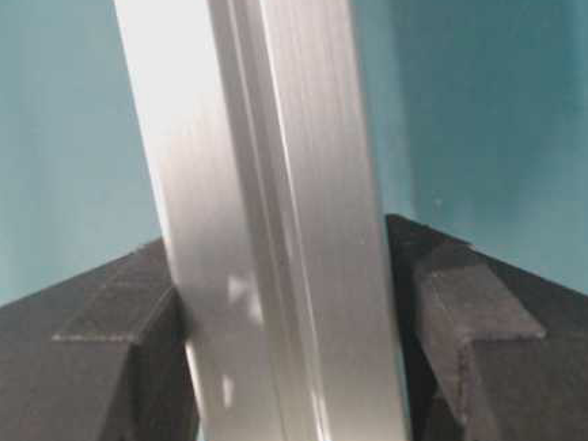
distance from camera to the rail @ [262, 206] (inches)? Approximately 4.5 inches.
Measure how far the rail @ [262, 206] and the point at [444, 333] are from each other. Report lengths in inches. Approximately 1.1 inches.
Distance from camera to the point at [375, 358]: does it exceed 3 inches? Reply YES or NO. YES.
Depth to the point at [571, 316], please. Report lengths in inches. Approximately 3.8 inches.
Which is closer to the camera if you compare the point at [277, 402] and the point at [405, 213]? The point at [277, 402].
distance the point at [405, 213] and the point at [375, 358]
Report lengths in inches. Approximately 6.9 inches.
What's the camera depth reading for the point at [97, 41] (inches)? Approximately 11.1 inches.
